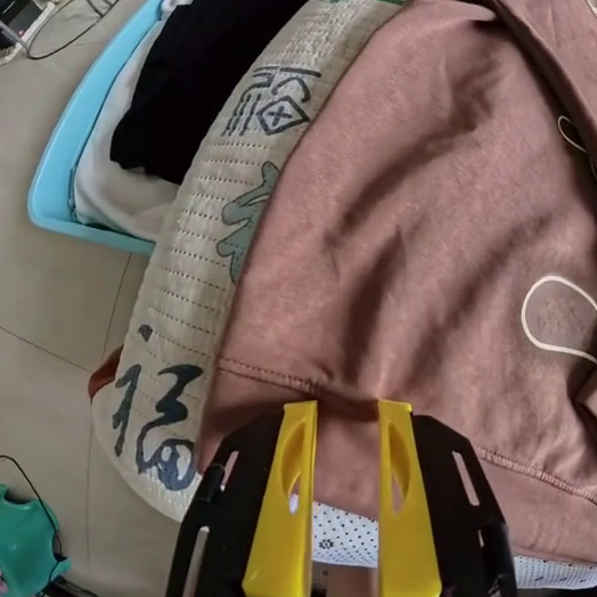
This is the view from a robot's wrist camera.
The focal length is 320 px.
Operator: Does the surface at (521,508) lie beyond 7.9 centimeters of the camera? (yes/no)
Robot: yes
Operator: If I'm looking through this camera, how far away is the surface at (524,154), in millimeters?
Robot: 158 millimeters
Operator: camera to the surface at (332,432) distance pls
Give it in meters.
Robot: 0.144 meters
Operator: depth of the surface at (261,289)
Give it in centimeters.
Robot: 15.2 centimeters
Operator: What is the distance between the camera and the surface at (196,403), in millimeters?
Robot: 160 millimeters
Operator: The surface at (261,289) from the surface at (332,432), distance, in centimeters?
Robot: 7.6 centimeters
